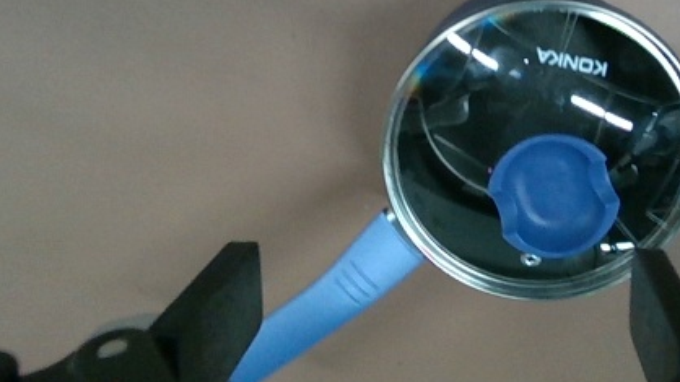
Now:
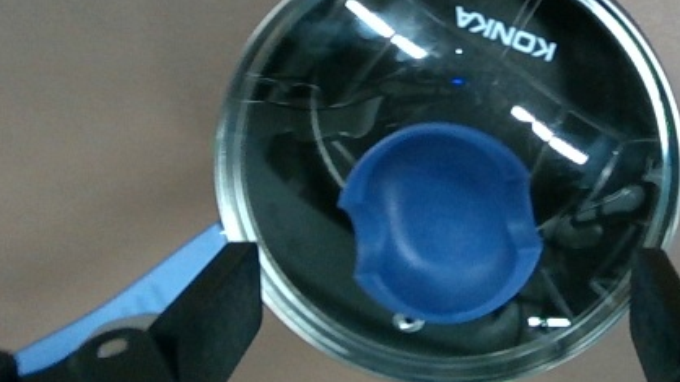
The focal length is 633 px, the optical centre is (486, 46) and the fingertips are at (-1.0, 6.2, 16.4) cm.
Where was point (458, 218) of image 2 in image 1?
[563, 191]
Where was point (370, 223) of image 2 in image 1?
[506, 202]
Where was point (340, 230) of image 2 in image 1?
[461, 206]
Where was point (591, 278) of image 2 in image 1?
[646, 210]
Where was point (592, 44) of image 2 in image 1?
[634, 58]
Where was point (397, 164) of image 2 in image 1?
[520, 164]
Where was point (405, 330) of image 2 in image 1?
[529, 265]
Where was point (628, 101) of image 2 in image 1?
[661, 85]
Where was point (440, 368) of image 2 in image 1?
[552, 287]
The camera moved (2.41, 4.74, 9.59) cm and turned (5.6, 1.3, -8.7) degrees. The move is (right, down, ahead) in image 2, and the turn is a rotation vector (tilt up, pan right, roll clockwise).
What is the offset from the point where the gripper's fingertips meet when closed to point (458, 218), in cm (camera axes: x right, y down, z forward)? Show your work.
Same point in image 1: (563, 191)
Lens distortion: small
Without the rotation = (563, 191) rotated by (-5.6, -1.3, 8.7) degrees = (522, 266)
Shift in x = 522 - 458 = 64 px
Pixels from centre = 522 - 486 = 36 px
Depth = (focal length × move right - pixels from centre × move ahead) / shift = (633 × 2.41 - 36 × 9.59) / 64 = (1525.53 - 345.24) / 64 = 1180.29 / 64 = 18.4 cm
Right of the camera = (x - centre x) × depth / focal length = (458 - 486) × 18.4 / 633 = -0.8 cm
Down from the camera = (y - centre y) × depth / focal length = (218 - 46) × 18.4 / 633 = 5.0 cm
From the fingertips = (right, down, depth) - fingertips = (-0.8, 5.0, 18.4) - (-1.0, 6.2, 16.4) = (0.2, -1.2, 2.0) cm
Between the fingers? no
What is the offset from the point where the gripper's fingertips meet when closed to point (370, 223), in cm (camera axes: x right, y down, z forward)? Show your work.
Same point in image 1: (506, 202)
Lens distortion: small
Without the rotation = (506, 202) rotated by (-5.6, -1.3, 8.7) degrees = (463, 269)
Shift in x = 463 - 370 = 93 px
Pixels from centre = 463 - 486 = -23 px
Depth = (focal length × move right - pixels from centre × move ahead) / shift = (633 × 2.41 - (-23) × 9.59) / 93 = (1525.53 - (-220.57)) / 93 = 1746.1 / 93 = 18.8 cm
Right of the camera = (x - centre x) × depth / focal length = (370 - 486) × 18.8 / 633 = -3.4 cm
Down from the camera = (y - centre y) × depth / focal length = (223 - 46) × 18.8 / 633 = 5.3 cm
From the fingertips = (right, down, depth) - fingertips = (-3.4, 5.3, 18.8) - (-1.0, 6.2, 16.4) = (-2.4, -0.9, 2.4) cm
Between the fingers? no
